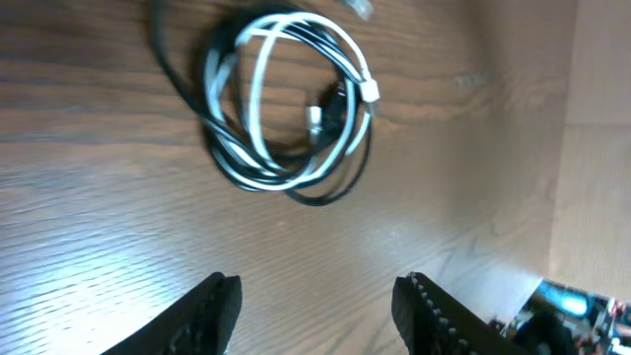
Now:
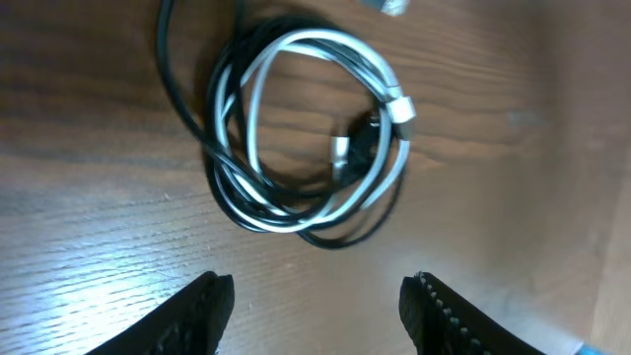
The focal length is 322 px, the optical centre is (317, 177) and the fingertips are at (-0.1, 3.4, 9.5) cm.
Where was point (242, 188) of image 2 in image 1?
[236, 157]
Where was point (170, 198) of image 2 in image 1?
[176, 171]
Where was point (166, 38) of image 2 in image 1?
[163, 31]
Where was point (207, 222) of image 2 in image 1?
[209, 189]
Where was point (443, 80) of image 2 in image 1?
[396, 52]
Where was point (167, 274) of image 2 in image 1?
[179, 237]
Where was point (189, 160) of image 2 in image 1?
[189, 136]
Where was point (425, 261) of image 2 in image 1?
[398, 214]
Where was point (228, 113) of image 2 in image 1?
[221, 94]
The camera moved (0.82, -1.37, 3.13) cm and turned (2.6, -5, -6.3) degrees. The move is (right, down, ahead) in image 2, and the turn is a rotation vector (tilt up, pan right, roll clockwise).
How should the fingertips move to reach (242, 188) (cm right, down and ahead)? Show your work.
Same point in image 1: (236, 157)
Lens distortion: small
Corrected for the turn = (236, 157) rotated by (-2.6, 5, 6.3) degrees = (267, 165)
Disparity in x = 267 − 242 = 25 px
Pixels from centre = 267 − 317 = -50 px
Depth = (focal length × move right − pixels from centre × move ahead) ÷ disparity = (322 × 0.82 − (-50) × 3.13) ÷ 25 = (264.04 − (-156.5)) ÷ 25 = 420.54 ÷ 25 = 16.8 cm
Right of the camera = (x − centre x) × depth ÷ focal length = (242 − 317) × 16.8 ÷ 322 = -3.9 cm
Down from the camera = (y − centre y) × depth ÷ focal length = (188 − 177) × 16.8 ÷ 322 = 0.6 cm
From the fingertips = (right, down, depth) − fingertips = (-3.9, 0.6, 16.8) − (-0.1, 3.4, 9.5) = (-3.8, -2.8, 7.3) cm
Between the fingers? no
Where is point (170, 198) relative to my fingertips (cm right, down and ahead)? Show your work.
Same point in image 1: (176, 171)
Lens distortion: small
Corrected for the turn = (176, 171) rotated by (-2.6, 5, 6.3) degrees = (209, 172)
Disparity in x = 209 − 170 = 39 px
Pixels from centre = 209 − 317 = -108 px
Depth = (focal length × move right − pixels from centre × move ahead) ÷ disparity = (322 × 0.82 − (-108) × 3.13) ÷ 39 = (264.04 − (-338.04)) ÷ 39 = 602.08 ÷ 39 = 15.4 cm
Right of the camera = (x − centre x) × depth ÷ focal length = (170 − 317) × 15.4 ÷ 322 = -7.0 cm
Down from the camera = (y − centre y) × depth ÷ focal length = (198 − 177) × 15.4 ÷ 322 = 1.0 cm
From the fingertips = (right, down, depth) − fingertips = (-7.0, 1.0, 15.4) − (-0.1, 3.4, 9.5) = (-6.9, -2.4, 5.9) cm
Between the fingers? no
